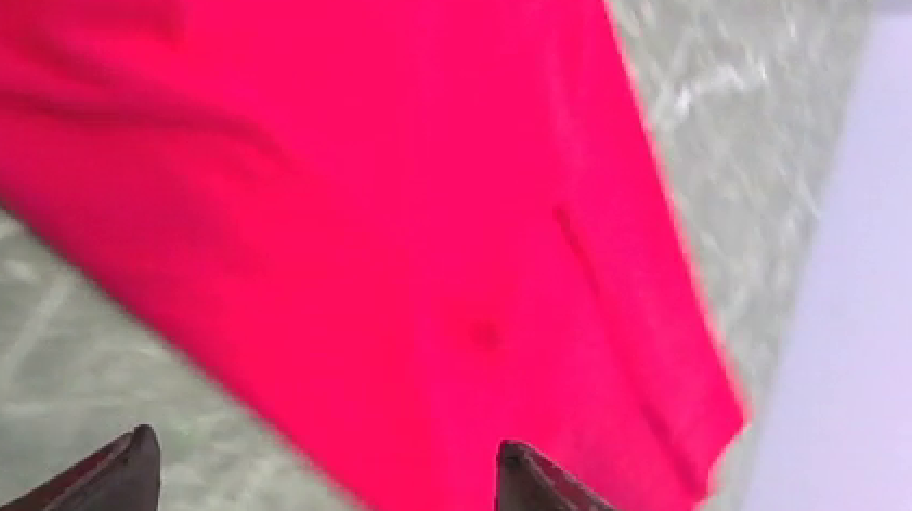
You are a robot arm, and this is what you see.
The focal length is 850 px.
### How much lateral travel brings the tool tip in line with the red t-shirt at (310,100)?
1.2cm to the left.

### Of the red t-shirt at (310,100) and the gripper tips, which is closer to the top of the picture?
The red t-shirt at (310,100).

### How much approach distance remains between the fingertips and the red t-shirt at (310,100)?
15.9cm.

